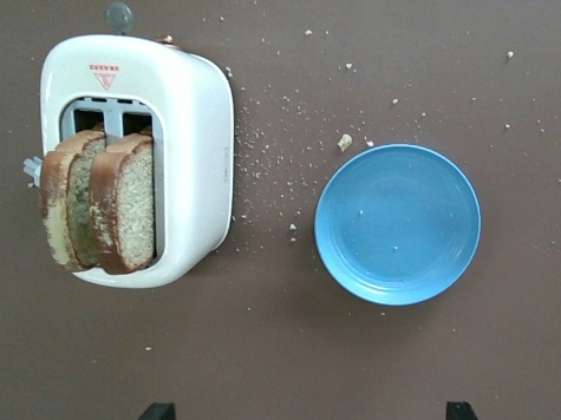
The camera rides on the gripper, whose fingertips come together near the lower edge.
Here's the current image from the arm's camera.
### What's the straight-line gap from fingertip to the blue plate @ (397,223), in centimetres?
Roughly 41.7 centimetres.

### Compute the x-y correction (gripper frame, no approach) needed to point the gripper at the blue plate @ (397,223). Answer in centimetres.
Right by 7.8 centimetres, then up by 4.7 centimetres.

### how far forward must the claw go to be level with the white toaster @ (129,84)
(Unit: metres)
Roughly 0.227 metres.

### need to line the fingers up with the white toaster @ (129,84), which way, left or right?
Left.

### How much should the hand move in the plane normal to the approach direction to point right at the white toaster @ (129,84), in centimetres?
Left by 16.6 centimetres, then up by 17.2 centimetres.

